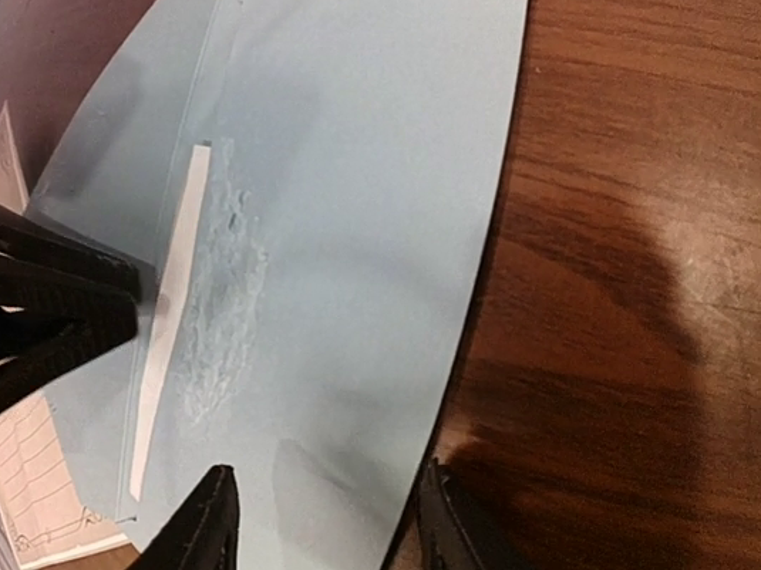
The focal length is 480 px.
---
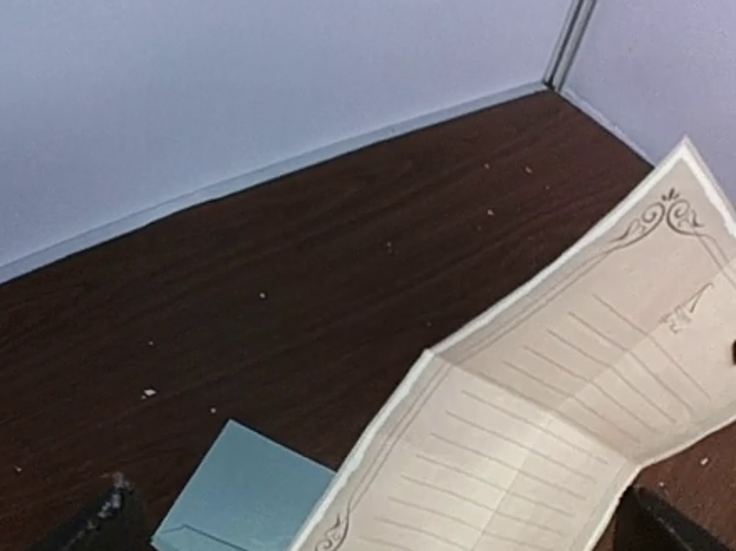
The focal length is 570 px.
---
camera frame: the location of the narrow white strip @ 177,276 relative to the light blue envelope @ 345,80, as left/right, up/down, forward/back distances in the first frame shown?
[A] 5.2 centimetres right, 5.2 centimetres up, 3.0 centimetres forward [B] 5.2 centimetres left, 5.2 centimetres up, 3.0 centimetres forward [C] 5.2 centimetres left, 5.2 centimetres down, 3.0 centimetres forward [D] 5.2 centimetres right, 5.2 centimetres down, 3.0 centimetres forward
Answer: [C]
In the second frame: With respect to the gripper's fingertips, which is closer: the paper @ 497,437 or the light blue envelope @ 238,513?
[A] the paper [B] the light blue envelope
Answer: [A]
